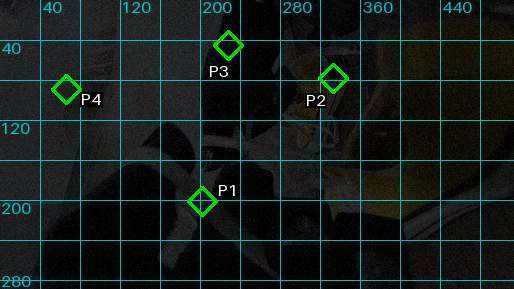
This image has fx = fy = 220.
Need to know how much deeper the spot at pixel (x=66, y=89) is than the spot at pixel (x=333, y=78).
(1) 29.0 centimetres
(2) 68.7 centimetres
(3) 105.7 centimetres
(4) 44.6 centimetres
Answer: 1
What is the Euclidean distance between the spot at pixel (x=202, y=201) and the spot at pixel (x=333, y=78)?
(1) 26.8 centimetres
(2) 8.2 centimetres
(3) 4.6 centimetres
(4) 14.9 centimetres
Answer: 1
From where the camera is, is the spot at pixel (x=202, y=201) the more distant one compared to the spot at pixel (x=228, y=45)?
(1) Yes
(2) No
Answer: 2
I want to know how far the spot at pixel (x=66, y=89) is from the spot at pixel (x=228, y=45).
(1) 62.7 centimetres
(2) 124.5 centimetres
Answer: 1
